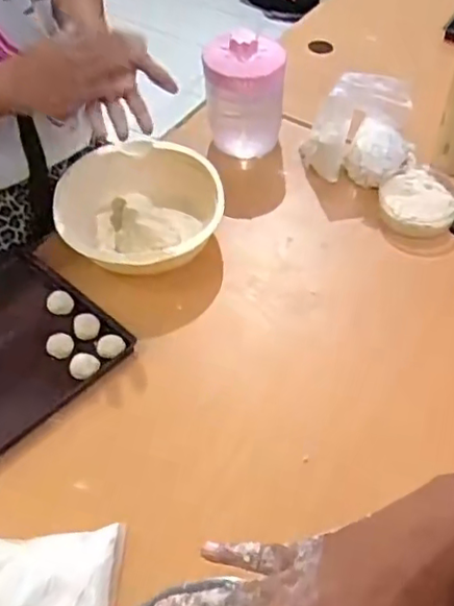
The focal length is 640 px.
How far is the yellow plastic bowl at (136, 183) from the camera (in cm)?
89.1
